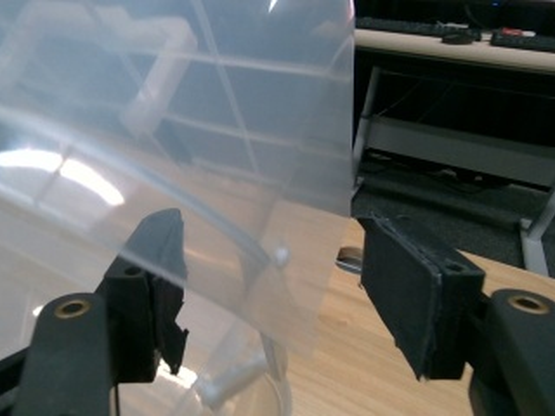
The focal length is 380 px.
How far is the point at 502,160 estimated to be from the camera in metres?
1.57

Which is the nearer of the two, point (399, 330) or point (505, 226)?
point (399, 330)

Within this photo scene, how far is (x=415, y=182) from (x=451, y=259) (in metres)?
2.06

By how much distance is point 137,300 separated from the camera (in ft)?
0.23

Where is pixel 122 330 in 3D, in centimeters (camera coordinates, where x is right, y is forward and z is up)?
(-3.0, 7.1, -2.4)

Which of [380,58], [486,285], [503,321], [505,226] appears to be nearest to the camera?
[503,321]

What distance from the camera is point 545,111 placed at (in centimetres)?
177.0

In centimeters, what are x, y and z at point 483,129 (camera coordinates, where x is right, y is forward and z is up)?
(96.5, 187.6, 37.4)

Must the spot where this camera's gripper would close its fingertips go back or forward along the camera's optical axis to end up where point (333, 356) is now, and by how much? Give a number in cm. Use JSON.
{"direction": "forward", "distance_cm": 22.3}

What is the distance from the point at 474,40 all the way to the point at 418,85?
0.61 metres

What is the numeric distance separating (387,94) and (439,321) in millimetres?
1936

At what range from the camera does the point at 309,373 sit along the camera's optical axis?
12.49 inches

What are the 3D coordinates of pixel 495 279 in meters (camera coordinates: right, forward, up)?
(0.241, 0.443, -0.080)

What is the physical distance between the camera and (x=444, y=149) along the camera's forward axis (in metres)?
1.64

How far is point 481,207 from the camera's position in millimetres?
1865

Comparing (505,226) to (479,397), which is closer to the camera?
(479,397)

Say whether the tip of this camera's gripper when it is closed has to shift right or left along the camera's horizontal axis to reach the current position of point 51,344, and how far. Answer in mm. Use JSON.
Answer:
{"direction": "left", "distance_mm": 33}

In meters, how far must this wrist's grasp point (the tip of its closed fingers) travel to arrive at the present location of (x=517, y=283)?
0.43

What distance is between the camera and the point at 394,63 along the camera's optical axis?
107.5 centimetres

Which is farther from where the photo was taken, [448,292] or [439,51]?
[439,51]

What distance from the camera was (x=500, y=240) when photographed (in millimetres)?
1660

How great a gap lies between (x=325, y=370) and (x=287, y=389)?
0.04 m

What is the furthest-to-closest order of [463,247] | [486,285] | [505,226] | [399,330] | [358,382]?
[505,226]
[463,247]
[486,285]
[358,382]
[399,330]

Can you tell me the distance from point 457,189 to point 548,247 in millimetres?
466

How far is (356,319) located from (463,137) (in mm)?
1438

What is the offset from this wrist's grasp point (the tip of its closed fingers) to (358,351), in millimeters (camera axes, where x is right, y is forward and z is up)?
(73, 230, -121)

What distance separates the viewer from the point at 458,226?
1.73 m
